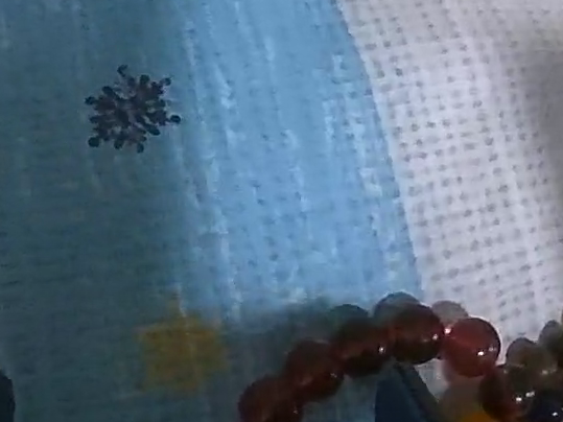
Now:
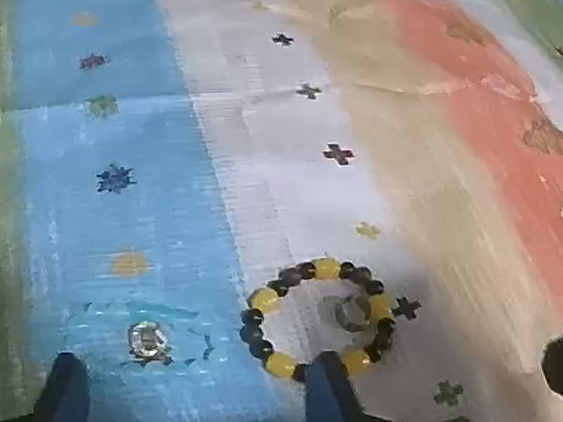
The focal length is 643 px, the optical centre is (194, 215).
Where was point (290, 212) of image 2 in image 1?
[540, 196]
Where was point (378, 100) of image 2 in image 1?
out of view
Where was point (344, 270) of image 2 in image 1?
out of view
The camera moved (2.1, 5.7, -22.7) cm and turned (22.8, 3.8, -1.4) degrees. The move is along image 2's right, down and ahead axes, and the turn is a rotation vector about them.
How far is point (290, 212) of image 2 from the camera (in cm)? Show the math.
In image 1: (540, 196)
Lens distortion: too large to triangulate
Depth by eye ~ 37.4 cm
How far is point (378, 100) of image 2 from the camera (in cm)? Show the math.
In image 1: out of view, so can't triangulate
Depth by eye ~ 44.7 cm
